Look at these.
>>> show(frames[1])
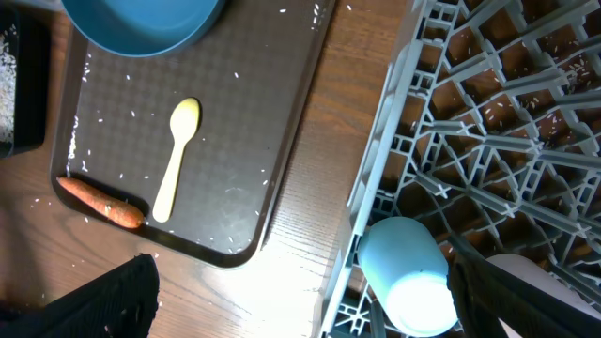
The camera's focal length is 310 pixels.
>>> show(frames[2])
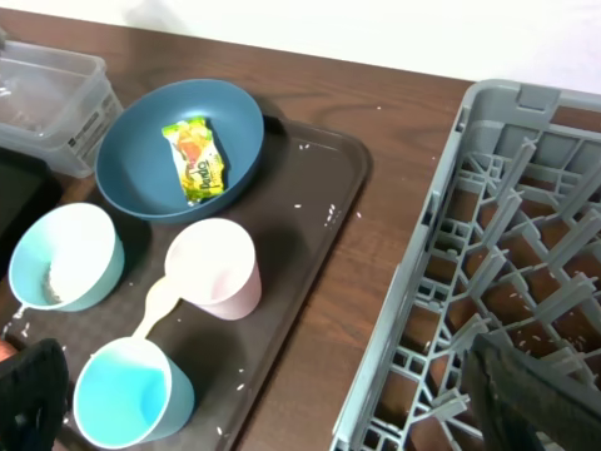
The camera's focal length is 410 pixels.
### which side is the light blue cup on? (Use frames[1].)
Right

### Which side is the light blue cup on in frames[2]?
Left

